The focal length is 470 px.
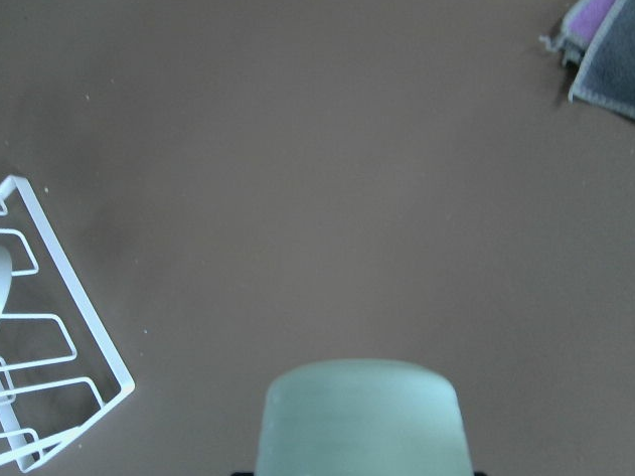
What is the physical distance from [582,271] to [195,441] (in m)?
0.30

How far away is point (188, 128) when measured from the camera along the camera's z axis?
398 millimetres

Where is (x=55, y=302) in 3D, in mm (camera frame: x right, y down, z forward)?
(-239, 59, 425)

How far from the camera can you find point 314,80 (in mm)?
363

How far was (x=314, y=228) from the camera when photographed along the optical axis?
0.35 metres

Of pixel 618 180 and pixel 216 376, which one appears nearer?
pixel 618 180

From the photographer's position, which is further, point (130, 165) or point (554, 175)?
point (130, 165)

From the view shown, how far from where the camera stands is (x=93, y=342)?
1.332 ft

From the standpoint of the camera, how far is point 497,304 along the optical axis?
30.3 centimetres

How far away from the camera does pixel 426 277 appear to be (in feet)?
1.05

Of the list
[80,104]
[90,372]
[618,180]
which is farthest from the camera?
[80,104]

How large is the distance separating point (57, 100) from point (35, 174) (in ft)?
0.25

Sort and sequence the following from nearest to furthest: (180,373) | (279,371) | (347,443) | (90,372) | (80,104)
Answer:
(347,443), (279,371), (180,373), (90,372), (80,104)

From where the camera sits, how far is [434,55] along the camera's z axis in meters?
0.33

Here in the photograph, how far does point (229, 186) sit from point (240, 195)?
1.2 cm

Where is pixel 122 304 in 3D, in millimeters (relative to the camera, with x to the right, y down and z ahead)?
(-168, 57, 401)

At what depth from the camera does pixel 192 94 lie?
400 mm

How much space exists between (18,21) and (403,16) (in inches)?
16.05

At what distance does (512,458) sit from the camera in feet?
0.95

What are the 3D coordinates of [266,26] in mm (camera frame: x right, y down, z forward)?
(-42, -175, 383)

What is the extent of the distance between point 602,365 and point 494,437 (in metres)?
0.08

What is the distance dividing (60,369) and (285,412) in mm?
373

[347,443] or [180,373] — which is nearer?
[347,443]
